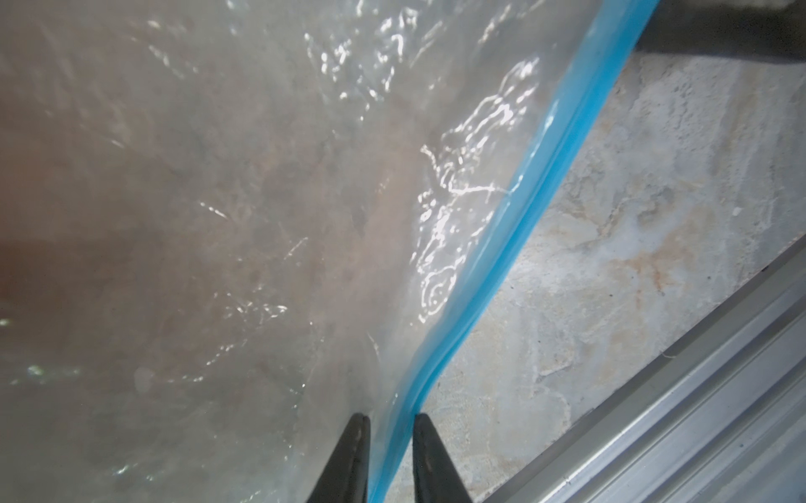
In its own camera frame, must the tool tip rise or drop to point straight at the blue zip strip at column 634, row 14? up
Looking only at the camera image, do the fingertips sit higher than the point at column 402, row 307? no
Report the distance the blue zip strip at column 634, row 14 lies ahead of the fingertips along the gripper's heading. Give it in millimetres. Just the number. 83
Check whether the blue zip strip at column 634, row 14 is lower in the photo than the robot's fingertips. no
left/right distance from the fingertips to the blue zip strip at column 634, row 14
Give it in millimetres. right 98
